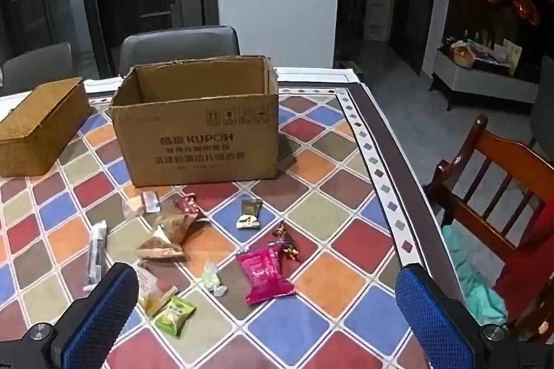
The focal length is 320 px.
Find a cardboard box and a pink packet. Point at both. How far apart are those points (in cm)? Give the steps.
Cardboard box: at (190, 120), depth ~ 40.3 cm
Pink packet: at (260, 265), depth ~ 33.9 cm
Difference across the image ~ 19.5 cm
Depth difference = 40.3 - 33.9 = 6.4 cm
Total distance = sqrt(difference across the image**2 + depth difference**2) = sqrt(19.5**2 + 6.4**2) = 20.5 cm
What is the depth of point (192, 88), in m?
0.523
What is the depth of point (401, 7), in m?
2.910
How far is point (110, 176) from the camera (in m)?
0.502
